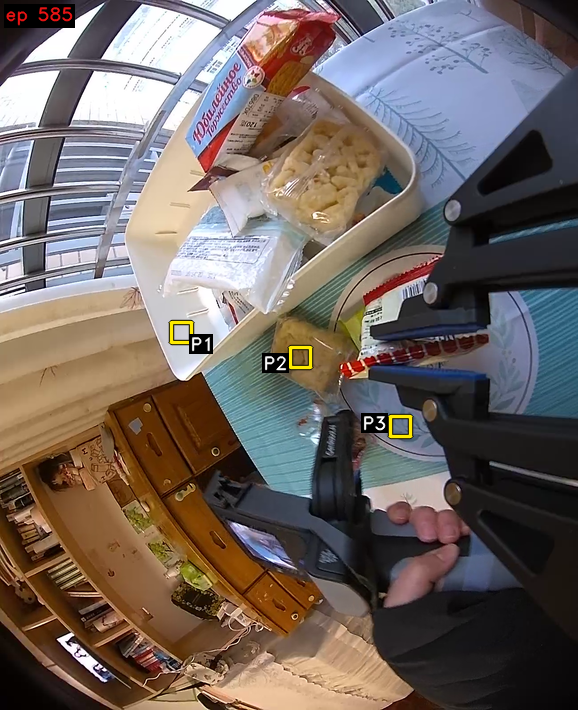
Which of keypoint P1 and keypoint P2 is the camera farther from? keypoint P1
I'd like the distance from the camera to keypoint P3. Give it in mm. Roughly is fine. 254
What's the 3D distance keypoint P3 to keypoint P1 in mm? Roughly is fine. 278
